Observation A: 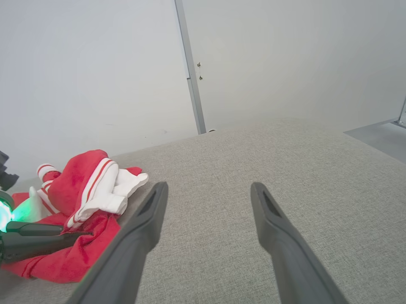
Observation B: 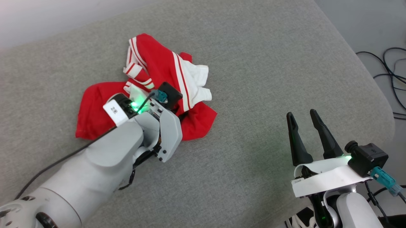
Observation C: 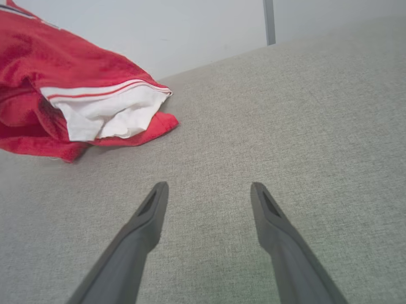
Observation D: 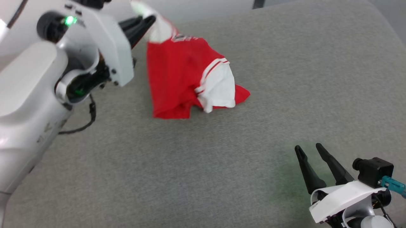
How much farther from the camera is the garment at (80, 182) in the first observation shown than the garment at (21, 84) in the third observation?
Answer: 0.044m
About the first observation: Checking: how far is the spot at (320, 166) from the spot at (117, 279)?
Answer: 0.315m
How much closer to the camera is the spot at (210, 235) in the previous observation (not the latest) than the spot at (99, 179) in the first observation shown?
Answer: 0.101m
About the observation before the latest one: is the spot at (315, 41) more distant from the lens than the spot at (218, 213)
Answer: yes
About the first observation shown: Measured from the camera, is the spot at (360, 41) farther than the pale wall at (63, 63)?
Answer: yes
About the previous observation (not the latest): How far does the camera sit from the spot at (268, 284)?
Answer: 0.128m
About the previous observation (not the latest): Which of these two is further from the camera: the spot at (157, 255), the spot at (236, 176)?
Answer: the spot at (236, 176)
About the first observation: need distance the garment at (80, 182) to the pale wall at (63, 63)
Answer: 0.436m
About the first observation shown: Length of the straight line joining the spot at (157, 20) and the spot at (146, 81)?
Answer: 0.155m
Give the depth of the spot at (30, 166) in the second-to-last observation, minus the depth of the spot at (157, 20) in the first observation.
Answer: -0.251m
